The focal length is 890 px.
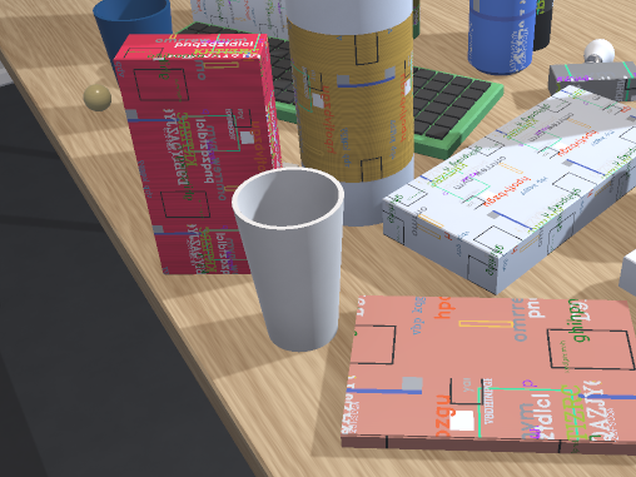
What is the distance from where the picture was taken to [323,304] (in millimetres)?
552

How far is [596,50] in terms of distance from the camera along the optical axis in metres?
0.84

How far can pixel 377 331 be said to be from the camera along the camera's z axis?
568 mm

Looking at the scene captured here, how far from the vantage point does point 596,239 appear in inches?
25.41

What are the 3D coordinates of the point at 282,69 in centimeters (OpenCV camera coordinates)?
(-3.4, -16.3, 86.9)

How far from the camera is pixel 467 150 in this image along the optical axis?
27.34 inches

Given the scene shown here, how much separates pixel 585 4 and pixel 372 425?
26.75 inches

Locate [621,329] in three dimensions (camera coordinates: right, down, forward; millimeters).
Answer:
(194, 58, 550)

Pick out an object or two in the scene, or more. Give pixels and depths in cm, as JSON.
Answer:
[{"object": "cup", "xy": [293, 253], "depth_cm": 51.6}, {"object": "book", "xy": [497, 377], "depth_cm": 52.6}]

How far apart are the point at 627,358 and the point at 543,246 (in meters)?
0.12

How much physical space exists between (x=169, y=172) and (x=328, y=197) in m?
0.11

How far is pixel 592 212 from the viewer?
658mm

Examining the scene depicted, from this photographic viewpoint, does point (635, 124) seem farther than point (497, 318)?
Yes

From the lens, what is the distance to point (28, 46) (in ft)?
3.24

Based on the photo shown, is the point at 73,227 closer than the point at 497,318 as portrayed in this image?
No

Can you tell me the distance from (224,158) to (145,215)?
151 mm

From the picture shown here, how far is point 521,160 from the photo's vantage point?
67.7 cm
